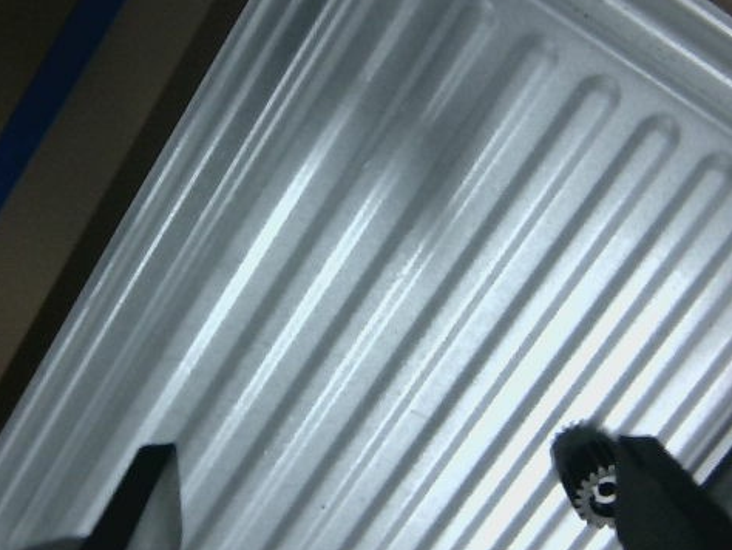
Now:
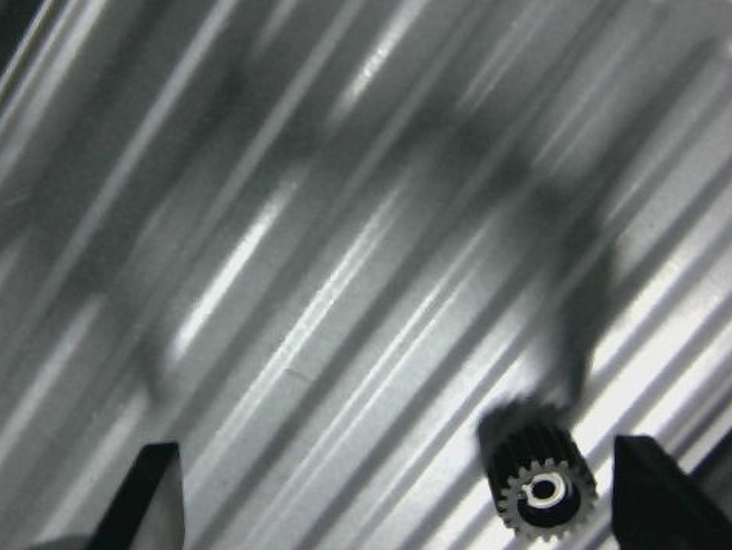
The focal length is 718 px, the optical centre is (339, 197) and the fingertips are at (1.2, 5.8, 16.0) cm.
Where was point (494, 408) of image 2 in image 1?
[565, 429]
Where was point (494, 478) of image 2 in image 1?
[570, 482]
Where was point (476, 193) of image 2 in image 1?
[546, 277]
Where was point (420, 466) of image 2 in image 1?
[511, 477]
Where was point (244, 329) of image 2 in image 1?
[378, 380]
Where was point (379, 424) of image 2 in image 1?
[478, 447]
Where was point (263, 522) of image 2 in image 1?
[391, 528]
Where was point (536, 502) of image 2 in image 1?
[601, 499]
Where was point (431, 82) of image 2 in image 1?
[511, 197]
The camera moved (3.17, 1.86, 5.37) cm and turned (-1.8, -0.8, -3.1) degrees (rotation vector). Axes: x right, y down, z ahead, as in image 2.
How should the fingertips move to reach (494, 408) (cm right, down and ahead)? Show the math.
In image 1: (565, 429)
Lens distortion: small
Without the rotation = (565, 429) rotated by (1.8, 0.8, 3.1) degrees = (562, 417)
Shift in x = 562 - 494 = 68 px
Pixels from centre = 562 - 339 = 223 px
Depth = (focal length · move right - pixels from centre · move ahead) / shift = (718 · 3.17 - 223 · 5.37) / 68 = (2276.06 - 1197.51) / 68 = 1078.55 / 68 = 15.9 cm
Right of the camera = (x - centre x) · depth / focal length = (494 - 339) · 15.9 / 718 = 3.4 cm
Down from the camera = (y - centre y) · depth / focal length = (408 - 197) · 15.9 / 718 = 4.7 cm
From the fingertips = (right, down, depth) - fingertips = (3.4, 4.7, 15.9) - (1.2, 5.8, 16.0) = (2.2, -1.1, -0.1) cm
Would the fingertips close on that exact spot? maybe
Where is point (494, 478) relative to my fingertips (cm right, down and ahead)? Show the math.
In image 1: (570, 482)
Lens distortion: small
Without the rotation = (570, 482) rotated by (1.8, 0.8, 3.1) degrees = (563, 470)
Shift in x = 563 - 494 = 69 px
Pixels from centre = 563 - 339 = 224 px
Depth = (focal length · move right - pixels from centre · move ahead) / shift = (718 · 3.17 - 224 · 5.37) / 69 = (2276.06 - 1202.88) / 69 = 1073.18 / 69 = 15.6 cm
Right of the camera = (x - centre x) · depth / focal length = (494 - 339) · 15.6 / 718 = 3.4 cm
Down from the camera = (y - centre y) · depth / focal length = (478 - 197) · 15.6 / 718 = 6.1 cm
From the fingertips = (right, down, depth) - fingertips = (3.4, 6.1, 15.6) - (1.2, 5.8, 16.0) = (2.2, 0.3, -0.4) cm
Would the fingertips close on that exact spot? maybe
